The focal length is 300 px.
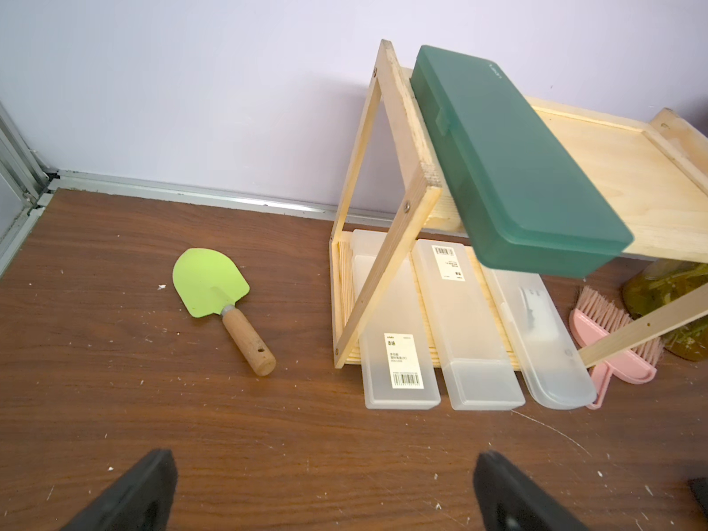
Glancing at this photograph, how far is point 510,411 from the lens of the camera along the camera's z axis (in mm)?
362

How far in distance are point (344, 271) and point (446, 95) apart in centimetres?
21.7

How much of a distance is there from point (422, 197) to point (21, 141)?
1.737ft

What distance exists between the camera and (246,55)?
0.337 m

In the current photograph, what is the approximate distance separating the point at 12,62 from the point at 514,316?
0.645 metres

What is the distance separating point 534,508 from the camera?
0.068 metres

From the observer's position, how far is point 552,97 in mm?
418

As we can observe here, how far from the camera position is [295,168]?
447 mm

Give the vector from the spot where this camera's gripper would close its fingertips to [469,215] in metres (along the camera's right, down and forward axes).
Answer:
(0.067, -0.079, 0.070)

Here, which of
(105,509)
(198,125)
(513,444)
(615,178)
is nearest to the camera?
(105,509)

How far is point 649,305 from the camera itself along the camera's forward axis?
511 millimetres

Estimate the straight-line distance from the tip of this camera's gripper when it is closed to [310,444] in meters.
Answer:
0.220

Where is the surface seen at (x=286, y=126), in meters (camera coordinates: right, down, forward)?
(-0.091, -0.171, 0.399)

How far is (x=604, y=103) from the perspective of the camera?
432 mm

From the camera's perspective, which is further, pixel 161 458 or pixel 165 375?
pixel 165 375

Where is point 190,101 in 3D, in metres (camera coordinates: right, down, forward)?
(-0.203, -0.189, 0.362)

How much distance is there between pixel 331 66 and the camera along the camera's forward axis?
35.4 centimetres

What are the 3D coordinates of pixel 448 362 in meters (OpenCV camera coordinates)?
(0.096, 0.096, 0.317)

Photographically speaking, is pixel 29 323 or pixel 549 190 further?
pixel 29 323

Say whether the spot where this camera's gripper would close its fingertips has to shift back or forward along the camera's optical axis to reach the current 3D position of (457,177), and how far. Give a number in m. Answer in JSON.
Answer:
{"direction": "forward", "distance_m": 0.085}

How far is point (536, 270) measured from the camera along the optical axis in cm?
16.0

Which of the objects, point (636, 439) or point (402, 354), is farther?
point (636, 439)

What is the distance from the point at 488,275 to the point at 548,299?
8.1cm

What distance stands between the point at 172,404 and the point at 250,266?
6.75 inches

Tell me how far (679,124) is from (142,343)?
581mm

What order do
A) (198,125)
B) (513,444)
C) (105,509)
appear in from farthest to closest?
(198,125) → (513,444) → (105,509)

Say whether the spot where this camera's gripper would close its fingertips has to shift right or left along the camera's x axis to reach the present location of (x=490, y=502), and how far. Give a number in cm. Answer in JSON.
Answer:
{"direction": "right", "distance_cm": 4.6}
